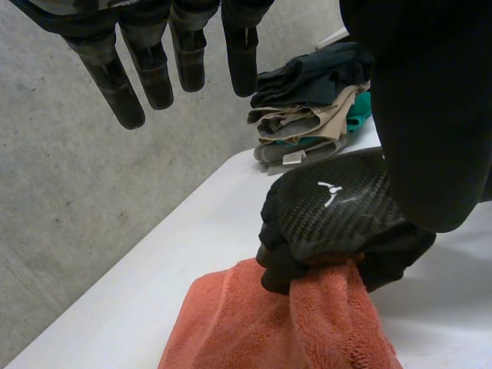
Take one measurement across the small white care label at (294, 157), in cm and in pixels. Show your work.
Physical size ≈ 4.8 cm
Endpoints: (283, 161), (305, 155)
Size in the image = √((305 - 283)² + (161 - 155)²) = 23 px
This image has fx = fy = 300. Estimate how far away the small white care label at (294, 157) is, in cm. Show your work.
Distance = focal length × physical size / size in the image = 300 × 4.8 / 23 = 62.6 cm
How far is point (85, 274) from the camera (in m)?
0.629
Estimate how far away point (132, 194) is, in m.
0.732
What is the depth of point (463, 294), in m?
0.250
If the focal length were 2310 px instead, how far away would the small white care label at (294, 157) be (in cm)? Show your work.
Distance = focal length × physical size / size in the image = 2310 × 4.8 / 23 = 482.1 cm
